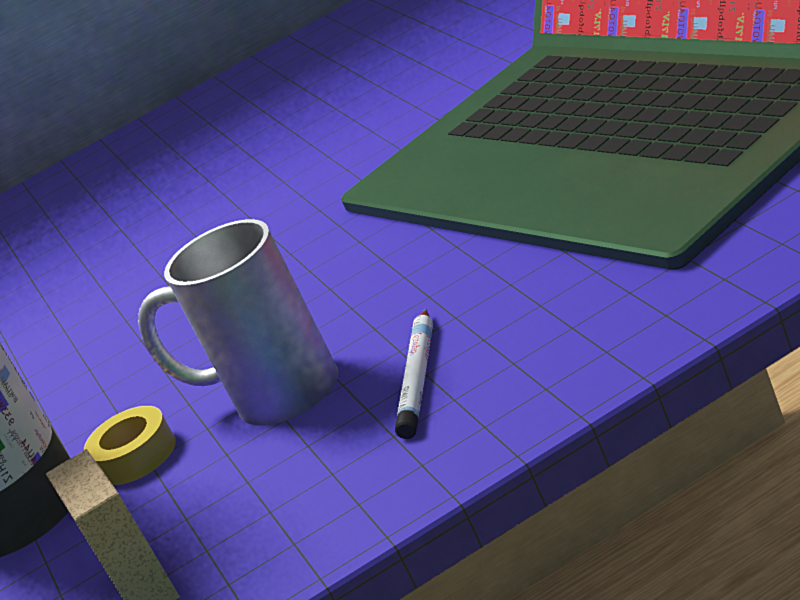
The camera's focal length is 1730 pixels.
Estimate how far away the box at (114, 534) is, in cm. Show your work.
Physical span ≈ 2.5 cm
Edge pixels: (92, 548), (134, 522)
Apparent span = √((134 − 92)² + (548 − 522)²) = 49 px
Distance from the camera = focal length × physical span ÷ apparent span = 1730 × 2.5 ÷ 49 = 88.3 cm
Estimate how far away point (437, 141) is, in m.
1.250
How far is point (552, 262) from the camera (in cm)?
106.0
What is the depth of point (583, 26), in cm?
128.8
